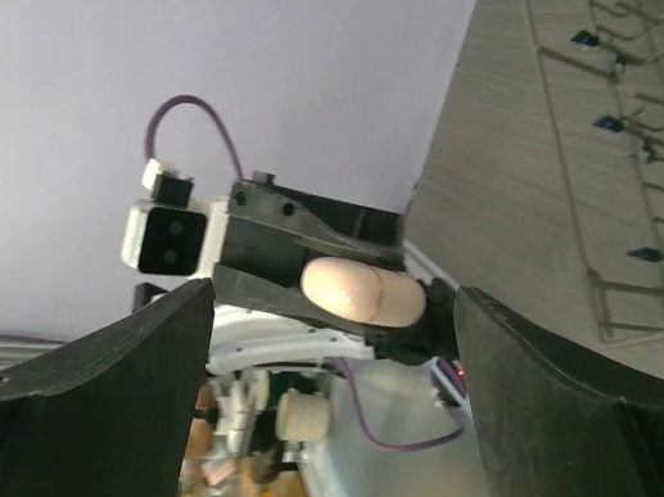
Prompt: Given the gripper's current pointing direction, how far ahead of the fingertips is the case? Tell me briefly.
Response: Still 3.1 centimetres.

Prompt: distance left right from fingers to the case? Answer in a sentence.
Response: My estimate is 1.1 centimetres to the right.

